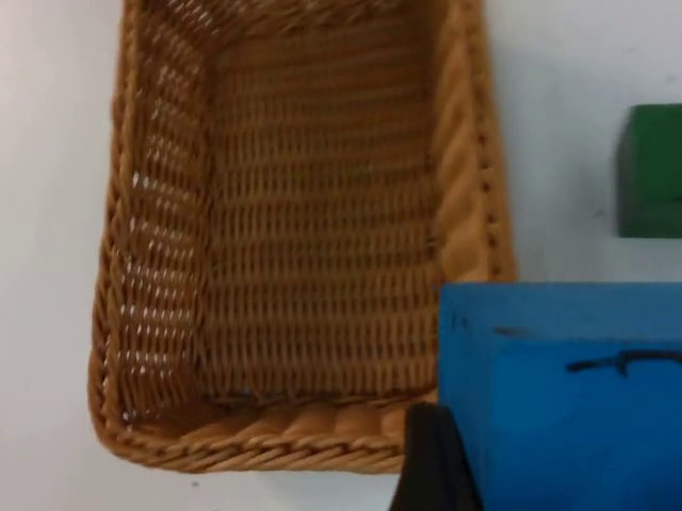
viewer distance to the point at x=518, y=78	374 mm
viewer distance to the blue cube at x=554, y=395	80 mm
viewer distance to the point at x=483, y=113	301 mm
